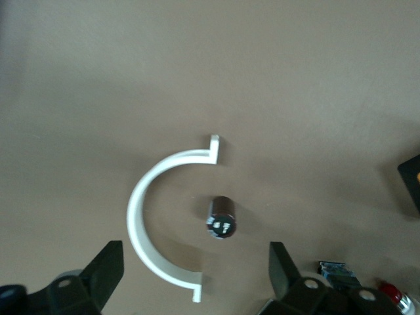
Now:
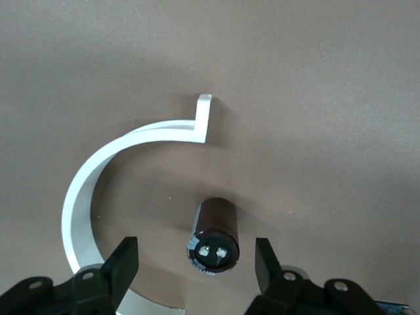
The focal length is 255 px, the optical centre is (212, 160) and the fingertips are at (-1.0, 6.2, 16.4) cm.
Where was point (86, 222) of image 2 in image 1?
[140, 214]
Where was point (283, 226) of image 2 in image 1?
[263, 213]
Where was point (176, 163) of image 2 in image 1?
[197, 175]
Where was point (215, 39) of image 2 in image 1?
[220, 103]
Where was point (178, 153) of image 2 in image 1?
[198, 170]
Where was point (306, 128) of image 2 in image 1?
[275, 153]
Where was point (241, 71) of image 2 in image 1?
[236, 120]
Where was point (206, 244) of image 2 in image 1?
[217, 221]
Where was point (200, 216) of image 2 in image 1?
[213, 206]
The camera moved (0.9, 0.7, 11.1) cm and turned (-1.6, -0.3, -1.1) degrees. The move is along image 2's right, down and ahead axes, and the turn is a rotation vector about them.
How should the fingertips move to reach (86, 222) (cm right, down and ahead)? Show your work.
In image 1: (140, 214)
Lens distortion: small
Corrected for the turn = (140, 214) rotated by (1.6, 0.3, 1.1) degrees = (141, 205)
Parallax in x = 141 - 86 = 55 px
Pixels from centre = 141 - 212 = -71 px
Depth = (focal length * move right - pixels from centre * move ahead) / parallax = (255 * 0.9 - (-71) * 11.1) / 55 = (229.5 - (-788.1)) / 55 = 1017.6 / 55 = 18.5 cm
Right of the camera = (x - centre x) * depth / focal length = (86 - 212) * 18.5 / 255 = -9.1 cm
Down from the camera = (y - centre y) * depth / focal length = (222 - 160) * 18.5 / 255 = 4.5 cm
Offset = (right, down, depth) - fingertips = (-9.1, 4.5, 18.5) - (-1.0, 6.2, 16.4) = (-8.1, -1.7, 2.1) cm
Between the fingers? no
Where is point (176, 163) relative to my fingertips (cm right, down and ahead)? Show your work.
In image 1: (197, 175)
Lens distortion: small
Corrected for the turn = (197, 175) rotated by (1.6, 0.3, 1.1) degrees = (198, 168)
Parallax in x = 198 - 176 = 22 px
Pixels from centre = 198 - 212 = -14 px
Depth = (focal length * move right - pixels from centre * move ahead) / parallax = (255 * 0.9 - (-14) * 11.1) / 22 = (229.5 - (-155.4)) / 22 = 384.9 / 22 = 17.5 cm
Right of the camera = (x - centre x) * depth / focal length = (176 - 212) * 17.5 / 255 = -2.5 cm
Down from the camera = (y - centre y) * depth / focal length = (163 - 160) * 17.5 / 255 = 0.2 cm
Offset = (right, down, depth) - fingertips = (-2.5, 0.2, 17.5) - (-1.0, 6.2, 16.4) = (-1.5, -6.0, 1.1) cm
Between the fingers? no
